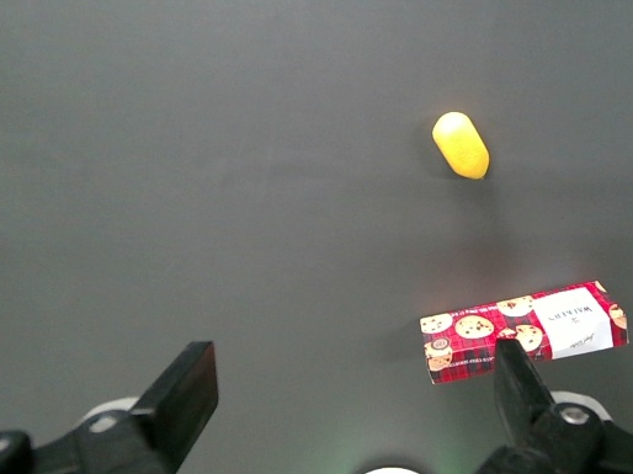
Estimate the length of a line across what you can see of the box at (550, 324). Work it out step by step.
True size: about 23.6 cm
Edge pixels: (425, 351), (621, 310)
Size in the image = sqrt((621 - 425)^2 + (351 - 310)^2) = 200 px
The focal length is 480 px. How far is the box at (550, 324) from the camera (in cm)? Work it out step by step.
Depth = focal length * true size / size in the image = 480 * 23.6 / 200 = 56.6 cm
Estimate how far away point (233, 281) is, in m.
0.62
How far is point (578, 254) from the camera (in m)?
0.61
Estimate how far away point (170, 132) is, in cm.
57.7
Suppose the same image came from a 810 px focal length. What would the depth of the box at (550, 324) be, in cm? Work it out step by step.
Depth = focal length * true size / size in the image = 810 * 23.6 / 200 = 95.6 cm
